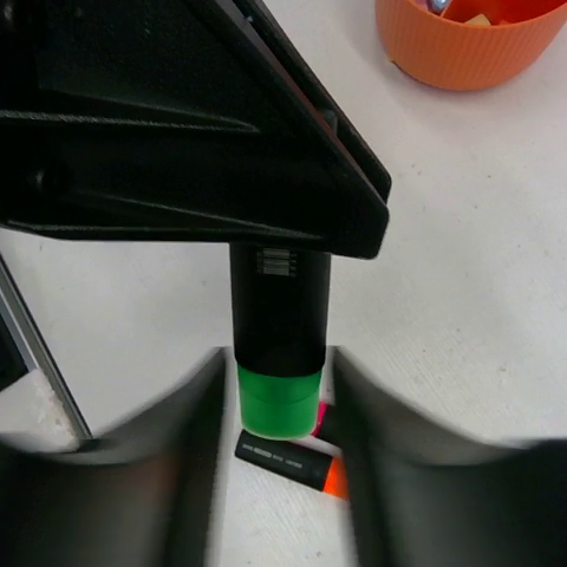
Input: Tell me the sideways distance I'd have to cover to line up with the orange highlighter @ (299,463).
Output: right: 1.3 cm
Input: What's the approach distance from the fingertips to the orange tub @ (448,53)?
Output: 25.8 cm
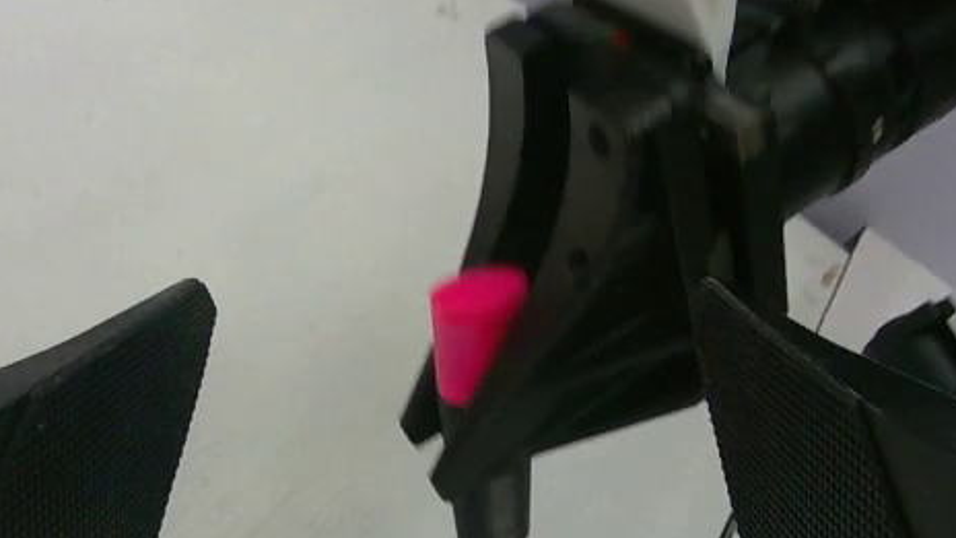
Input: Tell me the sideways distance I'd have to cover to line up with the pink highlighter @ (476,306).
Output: right: 0.6 cm
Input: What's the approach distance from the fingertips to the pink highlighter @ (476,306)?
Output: 3.1 cm
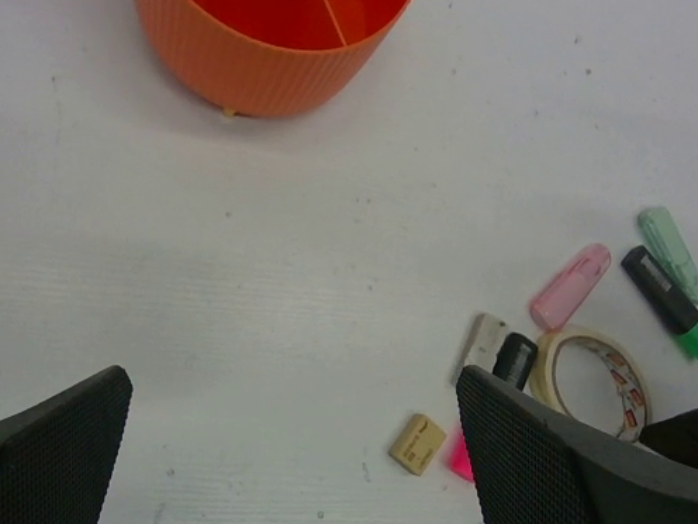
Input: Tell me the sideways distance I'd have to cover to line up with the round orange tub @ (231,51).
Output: left: 3.2 cm
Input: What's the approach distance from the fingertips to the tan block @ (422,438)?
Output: 8.8 cm
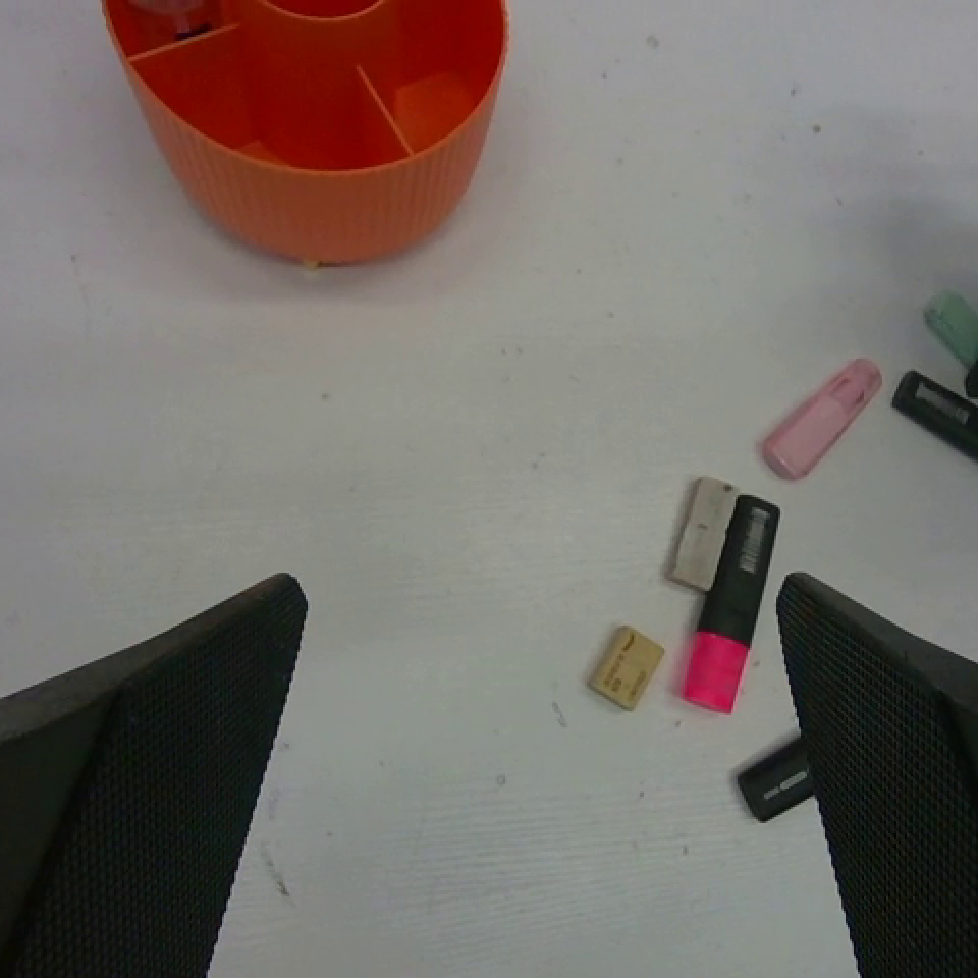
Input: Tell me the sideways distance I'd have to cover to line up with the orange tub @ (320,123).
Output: left: 9.4 cm
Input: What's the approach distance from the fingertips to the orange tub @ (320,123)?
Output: 24.9 cm
